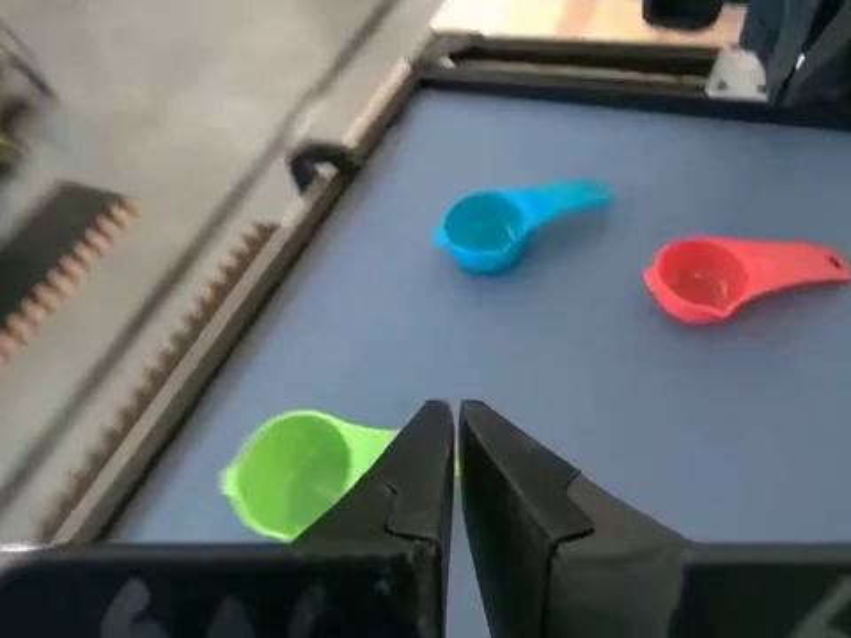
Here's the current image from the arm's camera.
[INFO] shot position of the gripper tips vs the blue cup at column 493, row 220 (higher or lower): lower
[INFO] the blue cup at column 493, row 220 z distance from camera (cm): 44
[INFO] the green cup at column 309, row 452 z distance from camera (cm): 37
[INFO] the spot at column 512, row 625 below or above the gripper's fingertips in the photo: below
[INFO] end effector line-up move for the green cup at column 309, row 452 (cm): 7 left, then 15 down
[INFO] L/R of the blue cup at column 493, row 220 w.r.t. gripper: right
